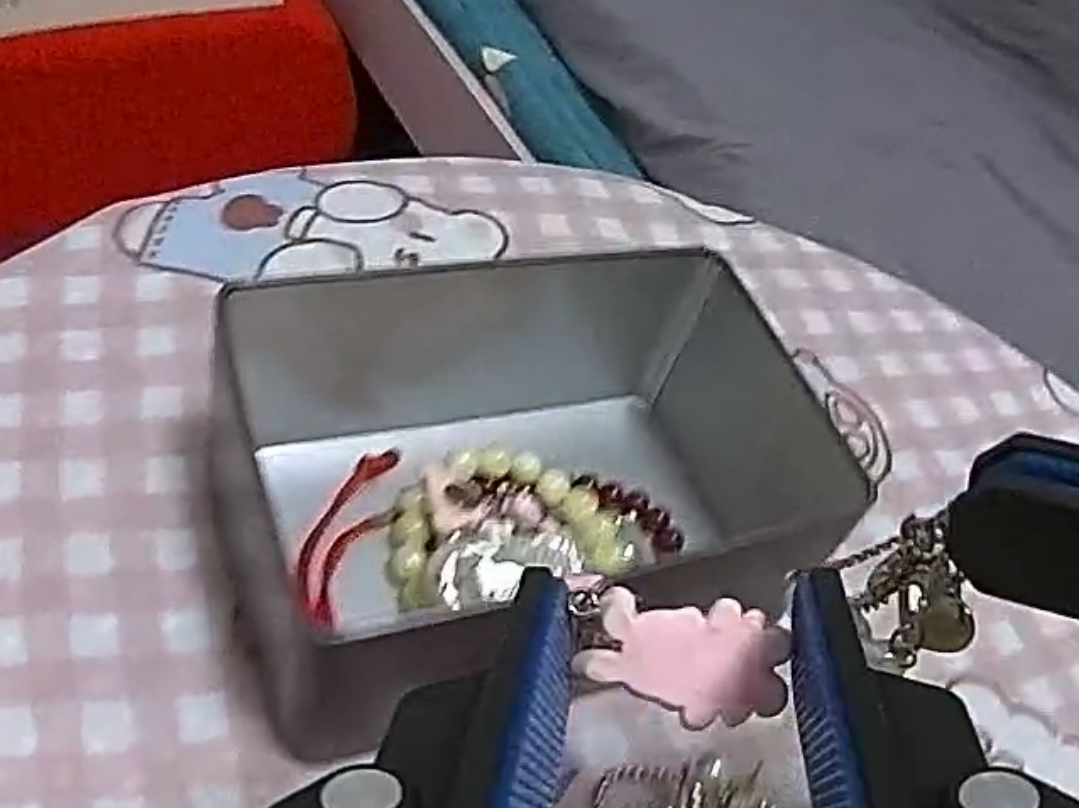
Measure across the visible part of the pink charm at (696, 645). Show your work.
Real size ≈ 1.3 cm
Edges: (670, 709), (712, 607)
Apparent size = sqrt((712 - 670)^2 + (709 - 607)^2) = 110 px
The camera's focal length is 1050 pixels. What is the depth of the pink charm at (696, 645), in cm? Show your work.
Distance = focal length * real size / apparent size = 1050 * 1.3 / 110 = 12.4 cm
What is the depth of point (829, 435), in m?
0.263
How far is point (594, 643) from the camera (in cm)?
12.4
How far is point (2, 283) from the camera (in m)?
0.274
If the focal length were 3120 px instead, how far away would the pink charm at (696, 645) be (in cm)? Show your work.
Distance = focal length * real size / apparent size = 3120 * 1.3 / 110 = 36.9 cm
